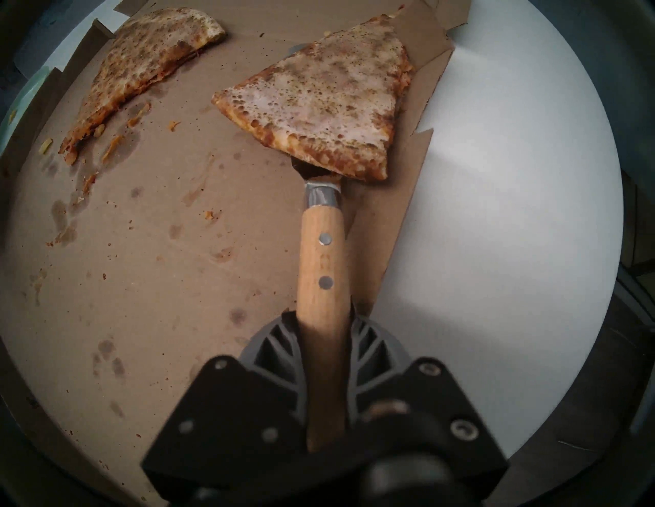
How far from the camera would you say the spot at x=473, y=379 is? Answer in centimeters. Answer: Approx. 13 cm.
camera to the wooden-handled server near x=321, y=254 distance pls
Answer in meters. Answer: Approx. 0.11 m.
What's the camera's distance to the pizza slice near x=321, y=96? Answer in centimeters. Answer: Approx. 15 cm.
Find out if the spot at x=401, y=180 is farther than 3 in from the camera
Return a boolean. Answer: True
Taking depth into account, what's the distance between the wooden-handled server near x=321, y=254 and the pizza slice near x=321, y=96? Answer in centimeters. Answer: Approx. 10 cm.
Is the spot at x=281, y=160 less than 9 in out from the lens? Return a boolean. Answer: True
